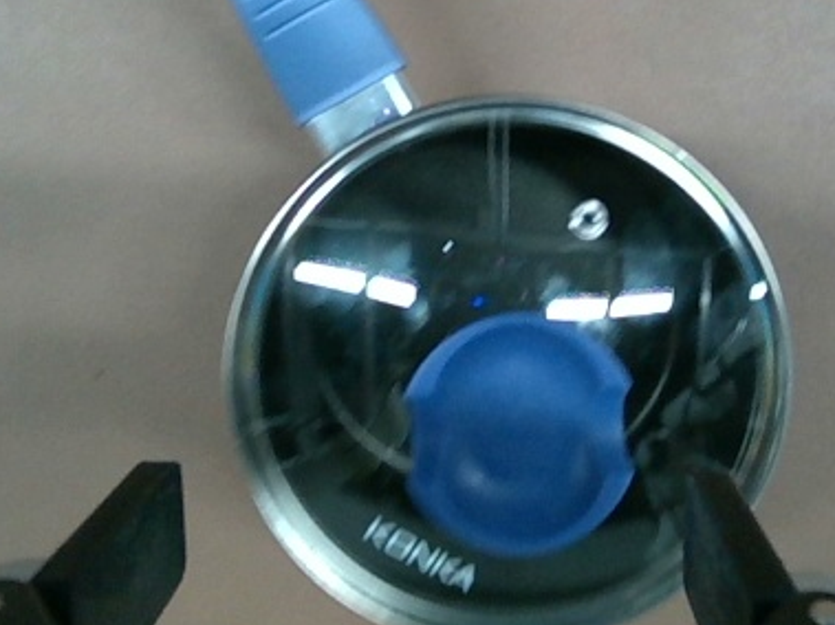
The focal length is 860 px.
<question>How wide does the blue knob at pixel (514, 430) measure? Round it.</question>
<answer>6cm.</answer>
